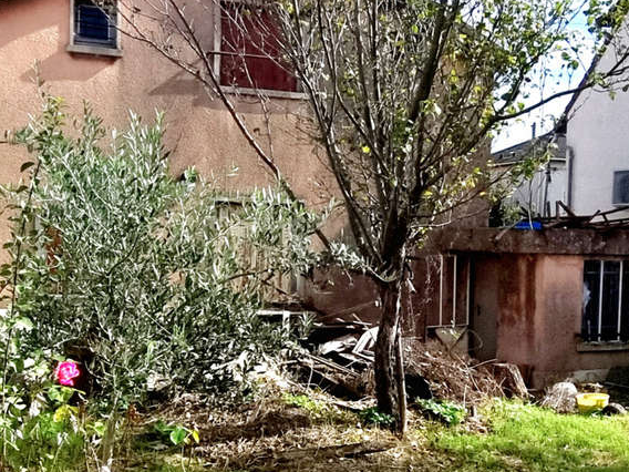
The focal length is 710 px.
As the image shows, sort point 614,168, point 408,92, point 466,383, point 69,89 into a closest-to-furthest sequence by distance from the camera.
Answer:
1. point 408,92
2. point 466,383
3. point 69,89
4. point 614,168

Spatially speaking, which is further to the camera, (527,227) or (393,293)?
(527,227)

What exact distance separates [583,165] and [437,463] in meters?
12.0

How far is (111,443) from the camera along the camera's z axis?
3.73 metres

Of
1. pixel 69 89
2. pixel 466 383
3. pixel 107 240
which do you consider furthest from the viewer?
pixel 69 89

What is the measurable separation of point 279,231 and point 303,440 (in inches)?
70.2

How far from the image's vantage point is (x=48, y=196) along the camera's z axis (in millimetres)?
5117

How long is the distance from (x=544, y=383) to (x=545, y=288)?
1.32 metres

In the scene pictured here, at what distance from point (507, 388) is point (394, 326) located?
3.95 metres

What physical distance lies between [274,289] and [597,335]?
5809 mm

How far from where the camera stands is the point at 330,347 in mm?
8002

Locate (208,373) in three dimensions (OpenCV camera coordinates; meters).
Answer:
(-0.91, 1.19, 6.08)

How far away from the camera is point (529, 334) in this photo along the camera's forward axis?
9.79 metres

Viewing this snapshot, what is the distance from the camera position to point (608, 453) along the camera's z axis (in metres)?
6.06

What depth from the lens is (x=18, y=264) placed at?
3.45 meters

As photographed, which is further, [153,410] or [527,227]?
[527,227]

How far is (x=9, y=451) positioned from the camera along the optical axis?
360 centimetres

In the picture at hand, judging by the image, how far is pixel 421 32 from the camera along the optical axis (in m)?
5.76

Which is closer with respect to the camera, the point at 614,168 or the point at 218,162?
the point at 218,162

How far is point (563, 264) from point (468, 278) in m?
1.39

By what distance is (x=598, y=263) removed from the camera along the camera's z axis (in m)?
10.3

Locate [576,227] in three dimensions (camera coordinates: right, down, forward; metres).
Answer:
(3.71, -0.11, 10.13)

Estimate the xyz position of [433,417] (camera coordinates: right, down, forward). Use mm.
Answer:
(1131, 1724, 6684)
